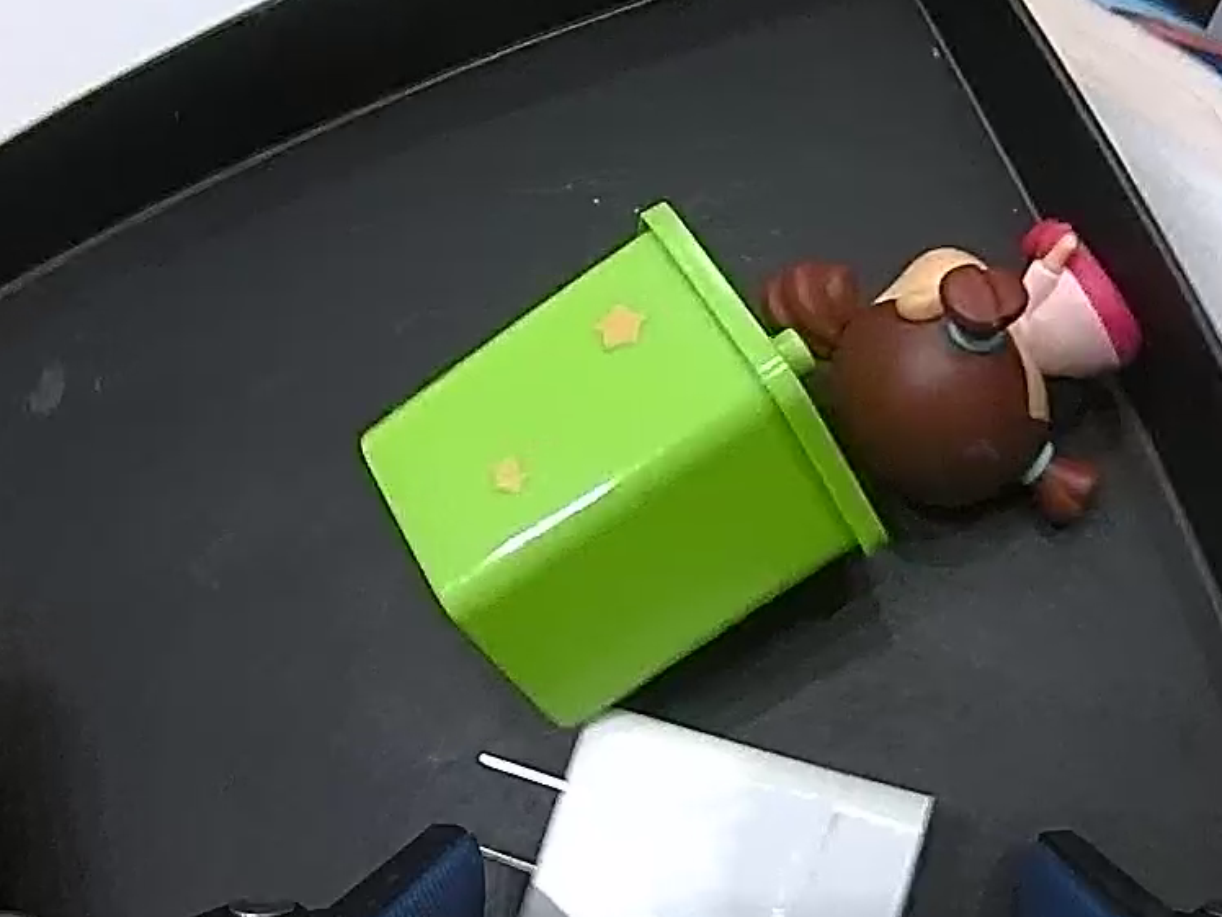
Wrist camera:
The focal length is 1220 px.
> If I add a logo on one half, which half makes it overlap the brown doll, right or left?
right
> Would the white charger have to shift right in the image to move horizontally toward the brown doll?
yes
